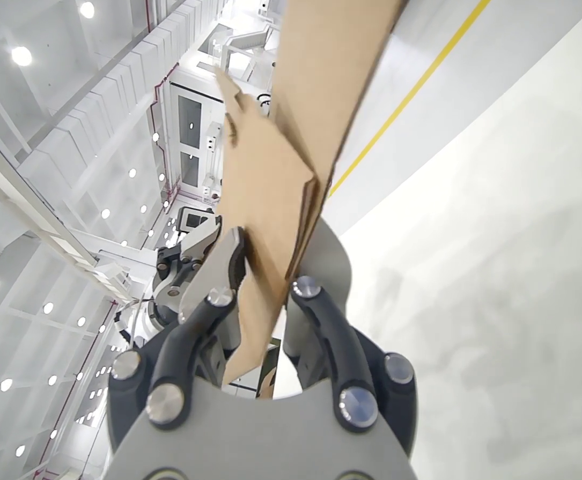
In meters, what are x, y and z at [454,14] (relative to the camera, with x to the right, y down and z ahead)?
(0.981, -1.337, 1.386)

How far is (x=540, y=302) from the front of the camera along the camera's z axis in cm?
19.4

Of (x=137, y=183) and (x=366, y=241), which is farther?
(x=137, y=183)

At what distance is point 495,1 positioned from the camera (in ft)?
3.651

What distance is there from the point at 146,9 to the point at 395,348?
21.201 feet

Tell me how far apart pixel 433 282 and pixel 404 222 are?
111mm

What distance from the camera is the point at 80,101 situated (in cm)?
321.3

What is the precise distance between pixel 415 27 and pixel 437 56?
23.69 inches

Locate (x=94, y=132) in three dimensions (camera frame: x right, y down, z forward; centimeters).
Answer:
(-297.4, -162.6, 346.9)

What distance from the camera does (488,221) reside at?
0.255m

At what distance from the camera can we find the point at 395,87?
1817 millimetres

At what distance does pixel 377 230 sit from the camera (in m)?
0.448

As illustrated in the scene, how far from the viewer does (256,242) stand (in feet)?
0.389

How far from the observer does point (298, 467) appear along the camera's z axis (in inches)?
1.98

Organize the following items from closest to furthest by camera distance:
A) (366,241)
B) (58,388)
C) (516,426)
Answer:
(516,426) < (366,241) < (58,388)

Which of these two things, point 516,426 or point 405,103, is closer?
point 516,426

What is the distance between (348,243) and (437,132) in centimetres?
111.0

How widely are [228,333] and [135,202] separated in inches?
285.32

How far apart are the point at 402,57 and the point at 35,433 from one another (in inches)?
352.82

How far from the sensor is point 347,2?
0.237 feet

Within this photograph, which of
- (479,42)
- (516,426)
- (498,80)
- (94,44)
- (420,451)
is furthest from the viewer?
(94,44)

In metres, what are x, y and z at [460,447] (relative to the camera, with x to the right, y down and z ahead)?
(0.147, 0.179, 0.219)

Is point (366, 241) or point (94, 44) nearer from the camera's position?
point (366, 241)
